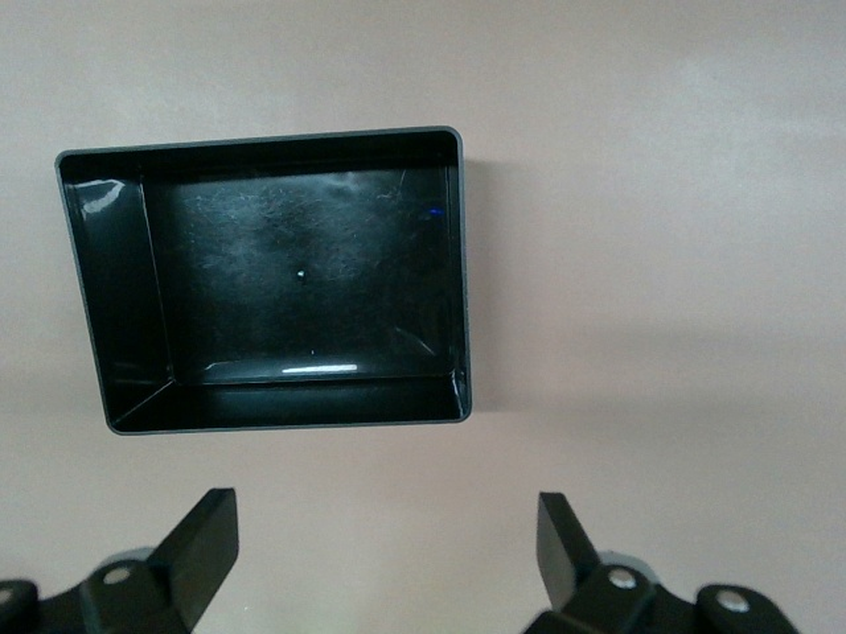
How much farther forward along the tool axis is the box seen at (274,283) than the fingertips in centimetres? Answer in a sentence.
The fingertips would draw even with the box after a forward move of 36.6cm.
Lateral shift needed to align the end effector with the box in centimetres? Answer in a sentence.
Compared with the fingertips, the box sits off to the side by 14.0cm left.
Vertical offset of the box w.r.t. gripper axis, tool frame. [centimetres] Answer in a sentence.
The vertical component of the box's offset from the gripper axis, in the wrist image, is 5.4cm up.
